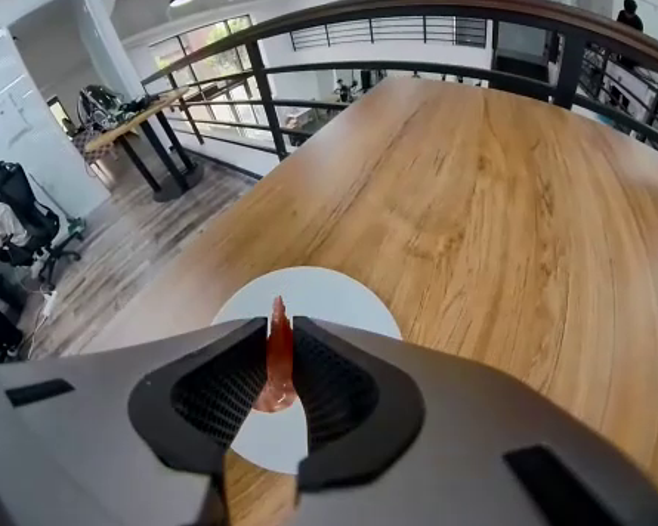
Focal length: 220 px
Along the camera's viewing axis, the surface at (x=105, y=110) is 0.82 metres out.
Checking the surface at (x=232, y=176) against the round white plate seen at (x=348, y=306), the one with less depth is the round white plate seen at (x=348, y=306).
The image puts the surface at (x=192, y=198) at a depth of 1.48 metres.
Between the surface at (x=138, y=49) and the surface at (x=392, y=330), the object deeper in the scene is the surface at (x=138, y=49).
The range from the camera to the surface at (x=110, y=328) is 0.19 metres.
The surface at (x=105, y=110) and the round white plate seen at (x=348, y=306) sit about 1.97 metres from each other.
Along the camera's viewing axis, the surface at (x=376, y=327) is 0.17 metres out.
